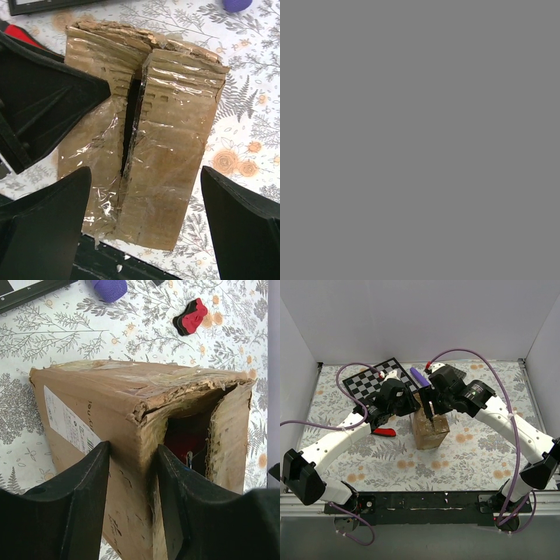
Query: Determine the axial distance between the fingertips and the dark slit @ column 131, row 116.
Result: 2.0 inches
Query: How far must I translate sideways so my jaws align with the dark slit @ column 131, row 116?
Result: 0.5 inches left
